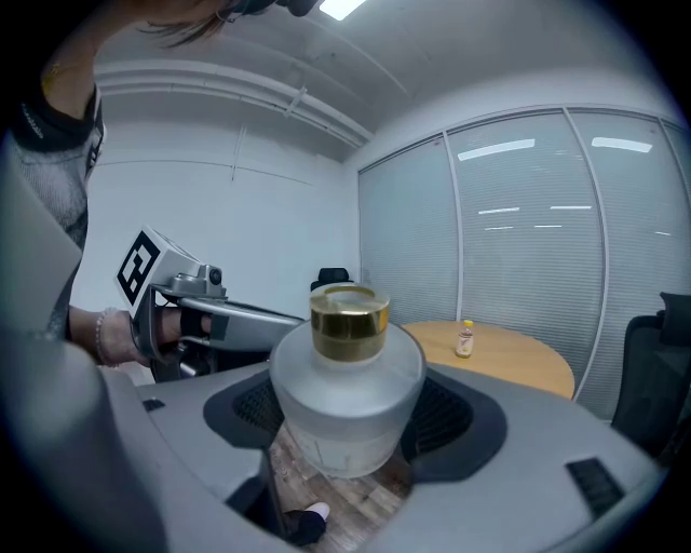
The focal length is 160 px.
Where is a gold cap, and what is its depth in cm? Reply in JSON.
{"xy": [349, 313], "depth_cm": 5.1}
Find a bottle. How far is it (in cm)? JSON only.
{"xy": [464, 350], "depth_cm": 59.9}
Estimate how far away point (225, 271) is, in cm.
124.6
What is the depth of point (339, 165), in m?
1.957
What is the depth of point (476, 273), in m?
1.041
